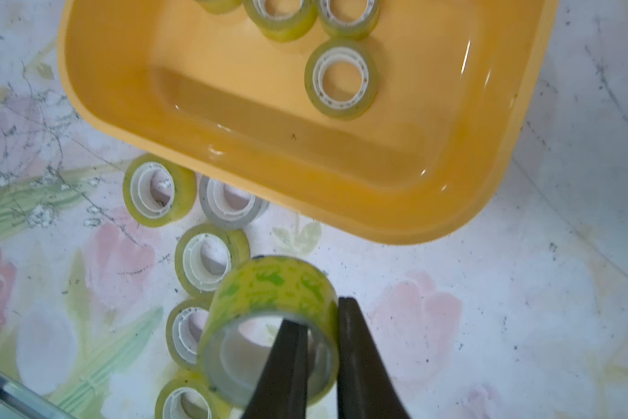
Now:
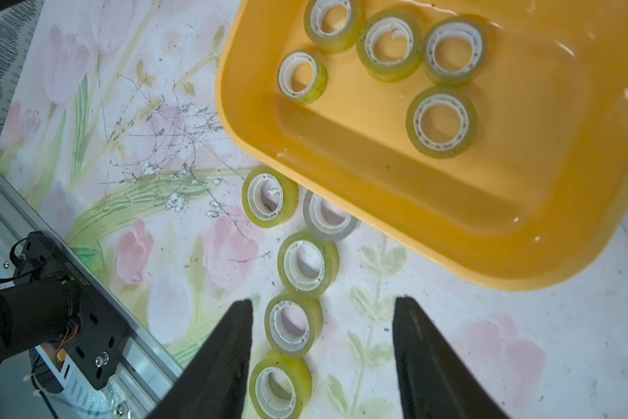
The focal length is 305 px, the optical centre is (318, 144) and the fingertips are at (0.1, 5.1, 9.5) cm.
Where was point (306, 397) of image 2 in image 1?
[224, 412]
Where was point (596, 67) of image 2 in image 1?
[483, 8]
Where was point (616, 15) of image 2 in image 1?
out of view
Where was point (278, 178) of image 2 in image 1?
[167, 166]
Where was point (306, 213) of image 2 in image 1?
[204, 201]
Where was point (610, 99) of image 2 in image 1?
[495, 39]
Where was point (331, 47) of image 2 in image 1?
[217, 5]
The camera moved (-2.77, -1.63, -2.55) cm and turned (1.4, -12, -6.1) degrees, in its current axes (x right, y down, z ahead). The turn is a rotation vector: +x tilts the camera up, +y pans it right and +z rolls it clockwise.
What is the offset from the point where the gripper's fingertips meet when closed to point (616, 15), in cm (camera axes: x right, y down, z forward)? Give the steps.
Match in image 1: out of view, so can't triangulate
Depth ≈ 16.0 cm
Right of the camera ≈ 15.7 cm
Down from the camera ≈ -6.3 cm
From the fingertips = (right, down, depth) - fingertips = (15.7, -6.3, 16.0) - (0.1, 5.1, 9.5) = (15.6, -11.4, 6.5) cm
If I closed now, would that point be between the fingertips? no
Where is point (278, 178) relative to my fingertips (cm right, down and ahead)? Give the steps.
Match in image 1: (167, 166)
Lens distortion: small
Corrected for the turn = (167, 166) rotated by (-1.4, 12, 6.1) degrees = (238, 160)
Shift in x = 238 - 278 = -40 px
Pixels from centre = 238 - 318 = -80 px
Depth = (focal length * move right - pixels from centre * move ahead) / shift = (305 * (-2.77) - (-80) * (-2.55)) / (-40) = (-844.85 - 204) / (-40) = -1048.85 / (-40) = 26.2 cm
Right of the camera ≈ -3.4 cm
Down from the camera ≈ 2.7 cm
From the fingertips = (right, down, depth) - fingertips = (-3.4, 2.7, 26.2) - (0.1, 5.1, 9.5) = (-3.5, -2.4, 16.7) cm
If I closed now, would that point be between the fingertips? no
